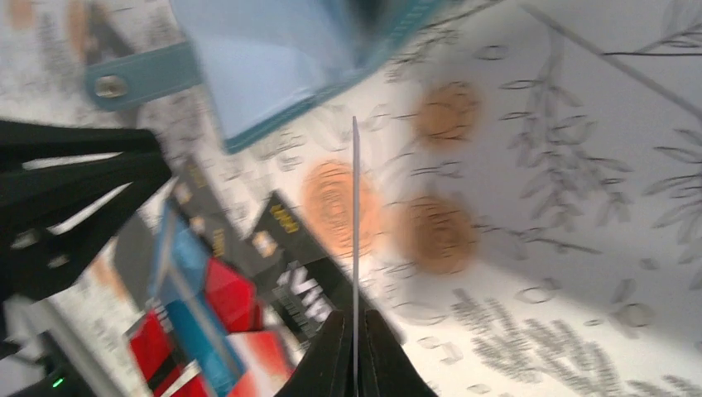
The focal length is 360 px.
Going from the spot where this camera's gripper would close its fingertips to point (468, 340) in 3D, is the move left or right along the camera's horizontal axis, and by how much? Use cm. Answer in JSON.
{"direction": "right", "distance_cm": 3.7}

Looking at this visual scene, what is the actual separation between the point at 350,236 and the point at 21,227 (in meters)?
0.132

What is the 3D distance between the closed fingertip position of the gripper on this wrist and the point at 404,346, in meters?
0.048

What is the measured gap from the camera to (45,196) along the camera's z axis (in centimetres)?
13.8

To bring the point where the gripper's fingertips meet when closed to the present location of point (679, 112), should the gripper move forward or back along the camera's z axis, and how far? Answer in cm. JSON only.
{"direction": "back", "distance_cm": 1.7}

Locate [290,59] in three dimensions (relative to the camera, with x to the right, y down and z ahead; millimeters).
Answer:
(-24, -54, 135)

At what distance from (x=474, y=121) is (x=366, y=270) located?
68 mm

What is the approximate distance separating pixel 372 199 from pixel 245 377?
138mm

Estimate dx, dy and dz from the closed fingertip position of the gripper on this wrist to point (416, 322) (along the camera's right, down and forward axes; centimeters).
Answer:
(2.1, 1.0, 3.4)

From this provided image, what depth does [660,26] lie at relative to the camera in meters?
0.078

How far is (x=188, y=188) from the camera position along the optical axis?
203 millimetres

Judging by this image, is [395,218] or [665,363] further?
[395,218]

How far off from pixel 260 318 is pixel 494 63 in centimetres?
15.6

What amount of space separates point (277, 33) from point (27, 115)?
379 millimetres

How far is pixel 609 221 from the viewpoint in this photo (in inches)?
3.53

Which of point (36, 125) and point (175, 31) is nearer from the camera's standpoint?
point (36, 125)

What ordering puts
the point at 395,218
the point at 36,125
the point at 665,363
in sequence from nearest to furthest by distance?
the point at 665,363 < the point at 395,218 < the point at 36,125

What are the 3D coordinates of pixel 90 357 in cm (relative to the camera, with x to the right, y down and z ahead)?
(-28.7, 17.1, 38.5)

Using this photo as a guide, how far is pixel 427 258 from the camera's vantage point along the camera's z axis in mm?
122

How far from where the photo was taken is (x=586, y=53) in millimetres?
86

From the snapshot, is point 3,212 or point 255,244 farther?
point 255,244

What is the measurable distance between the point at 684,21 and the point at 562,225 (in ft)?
0.168

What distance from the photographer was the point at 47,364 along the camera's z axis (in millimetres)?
443

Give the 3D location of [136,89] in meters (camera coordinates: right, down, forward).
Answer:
(-0.104, -0.054, 0.169)

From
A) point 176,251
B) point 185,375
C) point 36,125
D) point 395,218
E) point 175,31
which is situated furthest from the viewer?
point 185,375

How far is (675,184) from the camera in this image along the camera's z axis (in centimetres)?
8.1

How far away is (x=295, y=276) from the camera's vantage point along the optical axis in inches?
6.40
